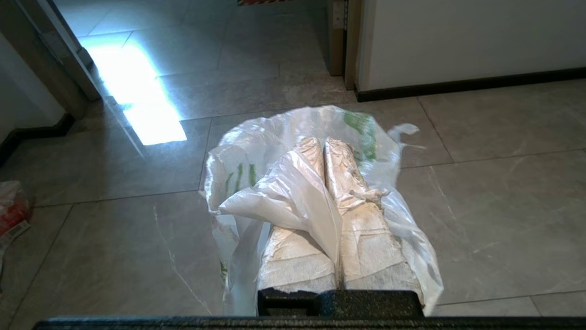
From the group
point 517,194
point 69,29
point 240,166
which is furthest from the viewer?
point 69,29

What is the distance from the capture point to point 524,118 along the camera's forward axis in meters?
1.054

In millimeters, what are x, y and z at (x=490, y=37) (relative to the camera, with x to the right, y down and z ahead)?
(699, -451, 1039)

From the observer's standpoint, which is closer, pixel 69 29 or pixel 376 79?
pixel 376 79

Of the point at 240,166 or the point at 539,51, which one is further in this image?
the point at 539,51

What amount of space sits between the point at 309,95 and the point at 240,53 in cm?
54.9

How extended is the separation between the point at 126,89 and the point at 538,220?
1.668 metres

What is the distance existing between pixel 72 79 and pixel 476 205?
5.176 ft

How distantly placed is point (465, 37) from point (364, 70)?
0.361 metres

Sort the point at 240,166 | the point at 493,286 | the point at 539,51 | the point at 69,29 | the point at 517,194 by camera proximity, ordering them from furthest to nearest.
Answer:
the point at 69,29, the point at 539,51, the point at 517,194, the point at 493,286, the point at 240,166

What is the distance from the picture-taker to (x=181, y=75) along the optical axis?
1.463 m

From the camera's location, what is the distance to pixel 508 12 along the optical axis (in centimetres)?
98.0

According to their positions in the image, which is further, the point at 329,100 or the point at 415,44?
the point at 329,100

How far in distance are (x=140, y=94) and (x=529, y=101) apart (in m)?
1.624

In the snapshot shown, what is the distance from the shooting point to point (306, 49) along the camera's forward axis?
5.039 ft

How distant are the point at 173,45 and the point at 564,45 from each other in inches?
71.58

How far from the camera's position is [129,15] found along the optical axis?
211.0 cm

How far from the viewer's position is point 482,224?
2.595 ft

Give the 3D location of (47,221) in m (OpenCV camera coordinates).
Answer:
(-0.765, 0.177, 0.924)

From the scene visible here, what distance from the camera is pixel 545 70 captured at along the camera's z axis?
115.6 centimetres

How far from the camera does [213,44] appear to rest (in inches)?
65.80

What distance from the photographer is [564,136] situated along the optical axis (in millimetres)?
980

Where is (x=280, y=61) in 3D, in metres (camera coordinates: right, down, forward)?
(-0.062, -0.513, 1.473)
